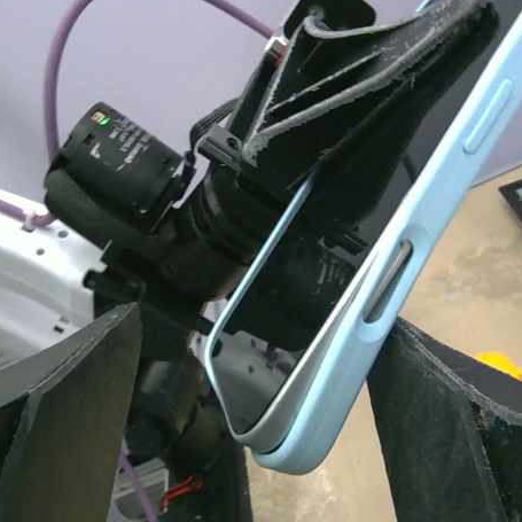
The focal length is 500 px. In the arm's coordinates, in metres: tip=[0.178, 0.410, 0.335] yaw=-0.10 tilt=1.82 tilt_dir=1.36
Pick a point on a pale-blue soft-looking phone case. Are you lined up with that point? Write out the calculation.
Pale-blue soft-looking phone case: at (516, 51)
Going straight down, the gripper lands at: (262, 370)
Error right in the picture ≈ 0.087 m
Error up in the picture ≈ -0.002 m
Picture right, in the arm's axes = (cos(yaw), sin(yaw)) = (cos(-0.10), sin(-0.10)) = (0.995, -0.100)
Picture up, in the arm's axes = (-sin(yaw), cos(yaw)) = (0.100, 0.995)
Move = error right * picture right + error up * picture up = 0.087 * (0.995, -0.100) + (-0.002) * (0.100, 0.995) = (0.086, -0.011) m
Target = tip + move = (0.178, 0.410) + (0.086, -0.011) = (0.264, 0.399) m
Length of the move = sqrt(0.086^2 + (-0.011)^2) = 0.087 m
Lined up (within 0.02 m)? 0.087 >= 0.02, so no
